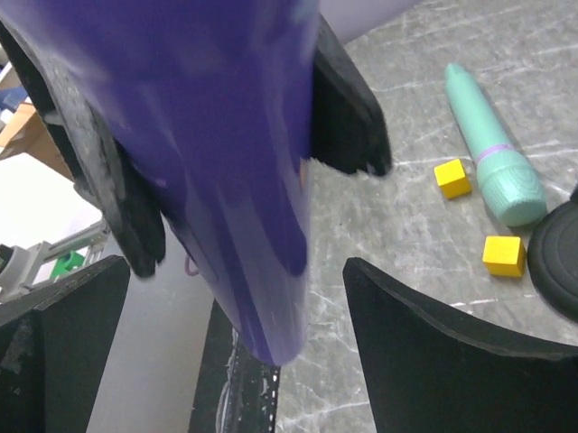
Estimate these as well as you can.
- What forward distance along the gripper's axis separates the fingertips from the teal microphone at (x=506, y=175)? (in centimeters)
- 15.9 cm
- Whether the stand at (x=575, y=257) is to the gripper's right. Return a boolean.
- true
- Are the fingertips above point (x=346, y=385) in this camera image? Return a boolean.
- true
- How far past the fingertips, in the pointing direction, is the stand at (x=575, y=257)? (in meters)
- 0.082 m
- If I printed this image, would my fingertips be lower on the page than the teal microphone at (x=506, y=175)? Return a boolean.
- true
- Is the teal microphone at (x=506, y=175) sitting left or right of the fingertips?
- right
